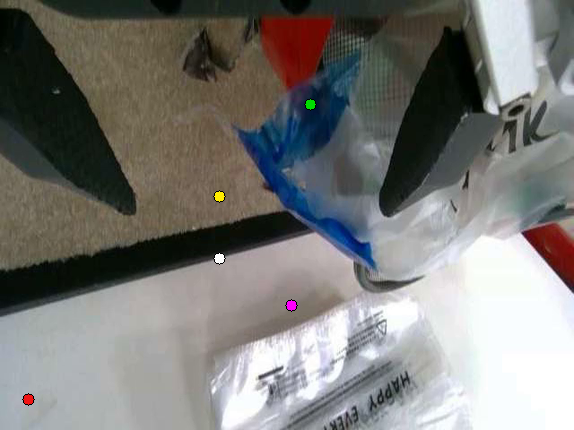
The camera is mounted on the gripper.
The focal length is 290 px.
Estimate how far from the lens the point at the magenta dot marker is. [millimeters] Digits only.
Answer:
492
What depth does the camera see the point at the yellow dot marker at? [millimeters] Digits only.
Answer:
494
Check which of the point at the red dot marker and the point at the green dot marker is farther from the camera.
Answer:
point at the red dot marker
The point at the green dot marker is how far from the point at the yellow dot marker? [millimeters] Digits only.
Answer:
315
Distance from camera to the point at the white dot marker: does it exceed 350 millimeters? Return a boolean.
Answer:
True
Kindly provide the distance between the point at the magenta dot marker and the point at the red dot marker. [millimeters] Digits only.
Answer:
343
